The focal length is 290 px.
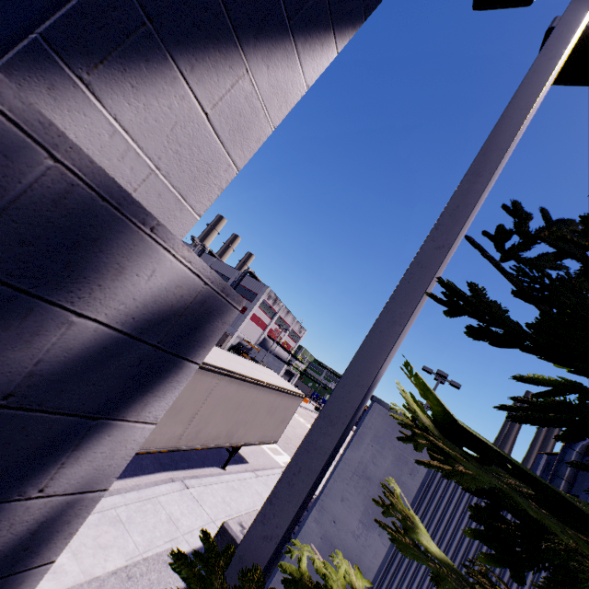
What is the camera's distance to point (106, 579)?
5.21 m

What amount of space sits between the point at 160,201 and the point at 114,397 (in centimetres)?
53

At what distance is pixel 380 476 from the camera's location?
146 inches

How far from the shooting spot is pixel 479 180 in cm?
211

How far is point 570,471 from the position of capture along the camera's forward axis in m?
15.4

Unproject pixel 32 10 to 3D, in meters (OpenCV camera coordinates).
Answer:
(-0.49, -0.53, 0.55)

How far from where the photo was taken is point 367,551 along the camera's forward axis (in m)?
3.42

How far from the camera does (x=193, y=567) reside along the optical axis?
3.89ft

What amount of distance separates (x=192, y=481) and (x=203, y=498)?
667 millimetres

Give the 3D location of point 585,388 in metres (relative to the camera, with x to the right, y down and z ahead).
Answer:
(1.31, 0.43, 1.33)

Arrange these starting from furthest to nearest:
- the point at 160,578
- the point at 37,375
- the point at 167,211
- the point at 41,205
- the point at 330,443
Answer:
the point at 160,578 > the point at 330,443 > the point at 167,211 > the point at 37,375 > the point at 41,205

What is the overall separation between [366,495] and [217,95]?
4315 mm

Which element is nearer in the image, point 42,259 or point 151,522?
point 42,259

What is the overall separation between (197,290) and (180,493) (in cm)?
1017

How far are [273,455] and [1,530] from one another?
66.7ft

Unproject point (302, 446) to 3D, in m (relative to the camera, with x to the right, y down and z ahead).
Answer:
(0.05, 0.88, 1.70)

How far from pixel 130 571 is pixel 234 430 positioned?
569cm

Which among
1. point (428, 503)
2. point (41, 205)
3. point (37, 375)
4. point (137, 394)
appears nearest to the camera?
point (41, 205)

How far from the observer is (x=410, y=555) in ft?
6.14

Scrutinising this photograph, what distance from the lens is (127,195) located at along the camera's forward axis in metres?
0.57

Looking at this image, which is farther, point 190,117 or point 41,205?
point 190,117

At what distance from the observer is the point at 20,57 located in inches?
20.8

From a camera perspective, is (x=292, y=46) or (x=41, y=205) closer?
(x=41, y=205)
